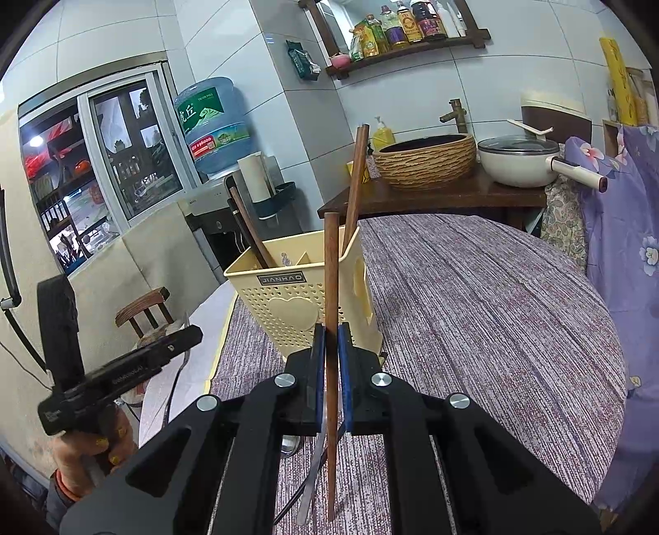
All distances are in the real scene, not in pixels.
Prompt: distance pixel (x=300, y=379) and pixel (x=226, y=236)
Response: Somewhere around 103.0 cm.

Prompt: Guess how far pixel (x=482, y=329) is from the lens.
Response: I'd say 26.5 cm.

Prompt: Which sits further from the lens, pixel (x=300, y=379) or pixel (x=167, y=324)?
Response: Looks like pixel (x=167, y=324).

Prompt: Would pixel (x=494, y=381) be more than 10 cm from the camera in this shot? Answer yes or no.
Response: yes

Prompt: Does the camera see pixel (x=122, y=219) from a shorter distance than pixel (x=174, y=232)? Answer yes or no.
Response: yes

Prompt: Depth to pixel (x=226, y=236), please.
Response: The depth is 100.5 cm.

Prompt: Any idea how far pixel (x=174, y=232) is from pixel (x=122, y=219)?
Response: They're about 25.3 cm apart.

